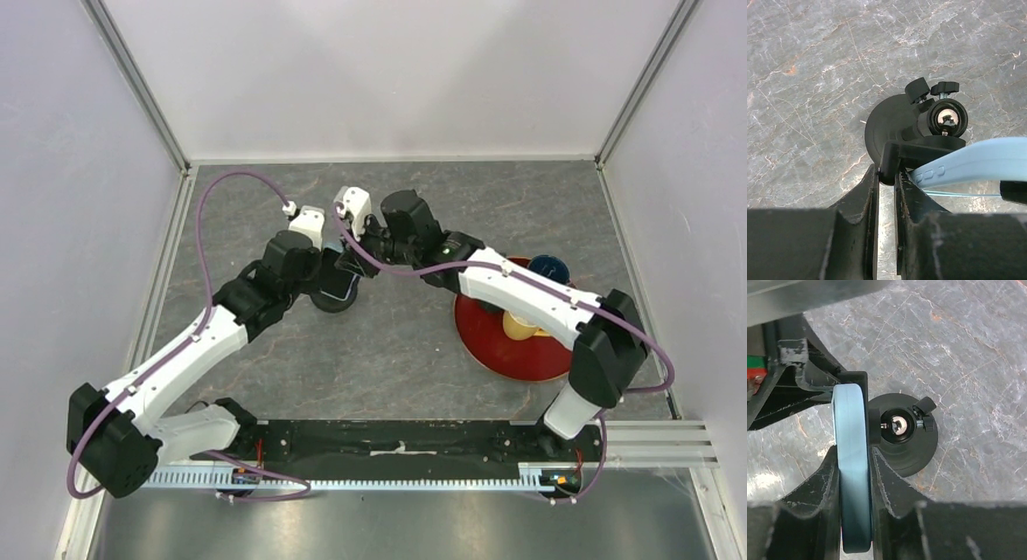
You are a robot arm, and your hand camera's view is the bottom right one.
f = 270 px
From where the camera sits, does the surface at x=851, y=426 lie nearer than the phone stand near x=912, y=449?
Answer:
Yes.
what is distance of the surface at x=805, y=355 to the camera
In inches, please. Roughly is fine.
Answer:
3 inches.
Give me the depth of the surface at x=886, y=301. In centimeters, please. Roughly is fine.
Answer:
43 centimeters.
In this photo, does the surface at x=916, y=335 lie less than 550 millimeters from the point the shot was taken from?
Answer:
Yes.
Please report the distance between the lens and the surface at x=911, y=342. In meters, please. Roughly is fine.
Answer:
0.41 meters.
